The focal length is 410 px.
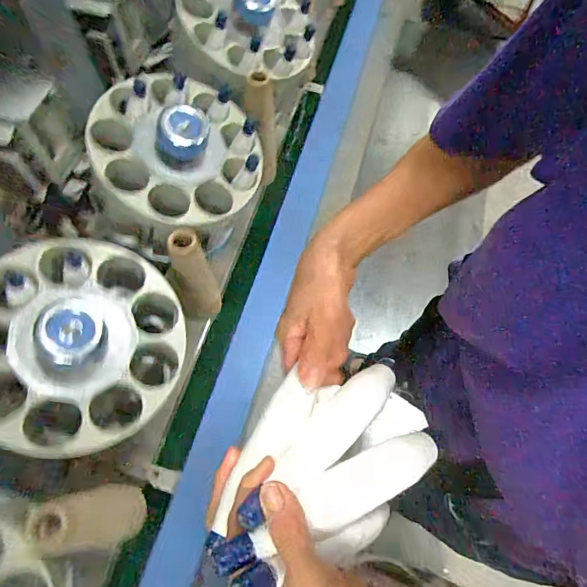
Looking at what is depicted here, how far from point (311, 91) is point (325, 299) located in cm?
120.8

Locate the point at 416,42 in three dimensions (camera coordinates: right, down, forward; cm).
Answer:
(57.3, -117.0, 192.9)

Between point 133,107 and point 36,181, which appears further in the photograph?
point 36,181

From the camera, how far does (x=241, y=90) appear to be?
723 millimetres

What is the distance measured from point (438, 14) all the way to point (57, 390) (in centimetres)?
239.1

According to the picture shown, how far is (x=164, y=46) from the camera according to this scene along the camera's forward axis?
0.816 meters

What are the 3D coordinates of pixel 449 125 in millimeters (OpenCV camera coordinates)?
(125, -135, 332)

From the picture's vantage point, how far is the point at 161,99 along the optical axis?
595 millimetres

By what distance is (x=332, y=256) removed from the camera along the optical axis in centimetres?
35.7

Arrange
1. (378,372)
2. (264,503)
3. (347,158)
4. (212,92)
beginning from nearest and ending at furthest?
(264,503) → (378,372) → (212,92) → (347,158)

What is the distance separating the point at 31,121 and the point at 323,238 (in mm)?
541

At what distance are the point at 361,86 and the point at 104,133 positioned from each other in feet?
4.531

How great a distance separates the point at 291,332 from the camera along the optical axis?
358 millimetres

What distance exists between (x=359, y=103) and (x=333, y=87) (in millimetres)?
145

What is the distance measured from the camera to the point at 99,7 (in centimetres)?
68.6

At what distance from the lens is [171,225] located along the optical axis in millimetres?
571

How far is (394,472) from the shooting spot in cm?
32.1

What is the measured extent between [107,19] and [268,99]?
0.992ft

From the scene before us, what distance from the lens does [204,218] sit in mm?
584

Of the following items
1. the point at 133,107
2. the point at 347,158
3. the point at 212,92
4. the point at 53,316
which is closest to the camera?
the point at 53,316

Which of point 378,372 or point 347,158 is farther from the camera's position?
point 347,158

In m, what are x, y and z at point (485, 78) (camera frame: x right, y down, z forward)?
(0.137, -0.154, 0.296)

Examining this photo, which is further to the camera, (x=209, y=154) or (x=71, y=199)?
(x=71, y=199)
